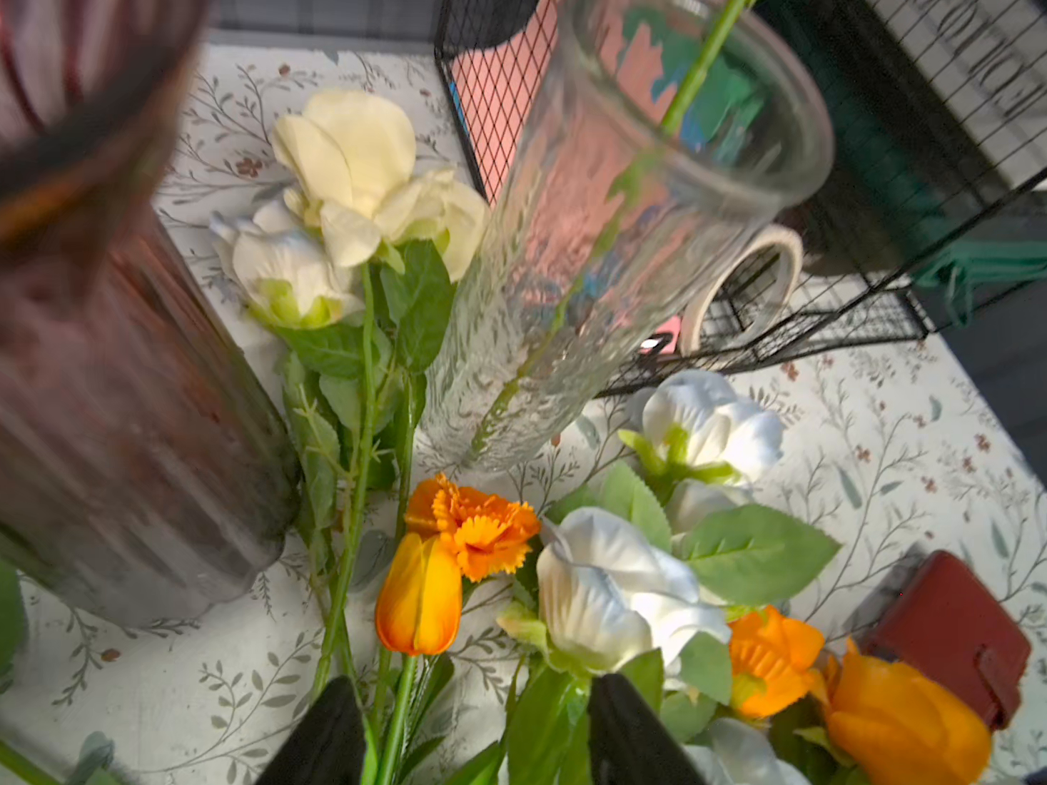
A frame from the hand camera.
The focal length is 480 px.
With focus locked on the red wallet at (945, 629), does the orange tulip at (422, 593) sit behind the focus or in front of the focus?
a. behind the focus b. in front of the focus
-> b. in front of the focus
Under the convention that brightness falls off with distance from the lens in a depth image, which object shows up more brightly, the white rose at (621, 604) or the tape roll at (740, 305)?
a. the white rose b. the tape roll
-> a. the white rose
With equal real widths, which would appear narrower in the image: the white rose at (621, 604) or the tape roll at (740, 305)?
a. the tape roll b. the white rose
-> a. the tape roll
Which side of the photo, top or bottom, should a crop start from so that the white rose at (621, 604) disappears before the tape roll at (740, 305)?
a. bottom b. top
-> a. bottom
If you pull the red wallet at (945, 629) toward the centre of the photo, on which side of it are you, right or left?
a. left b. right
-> a. left
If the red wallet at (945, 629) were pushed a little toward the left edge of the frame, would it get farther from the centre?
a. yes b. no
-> b. no
